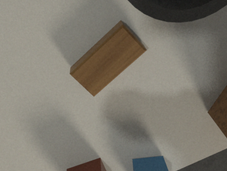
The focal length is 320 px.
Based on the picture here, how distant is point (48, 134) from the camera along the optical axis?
29.5 cm

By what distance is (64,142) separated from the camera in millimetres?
300

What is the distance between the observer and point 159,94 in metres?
0.288

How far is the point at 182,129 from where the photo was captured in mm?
304

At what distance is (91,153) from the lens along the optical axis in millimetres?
307

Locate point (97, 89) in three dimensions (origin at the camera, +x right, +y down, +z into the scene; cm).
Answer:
(-1.4, 0.3, 26.1)

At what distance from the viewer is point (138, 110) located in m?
0.293

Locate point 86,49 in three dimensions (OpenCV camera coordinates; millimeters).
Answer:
(-22, -30, 266)

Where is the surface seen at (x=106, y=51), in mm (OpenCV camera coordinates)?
(-6, -26, 249)

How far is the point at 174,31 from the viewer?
266 millimetres

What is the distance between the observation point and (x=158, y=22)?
26.2 cm

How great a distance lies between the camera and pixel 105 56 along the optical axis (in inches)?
9.88
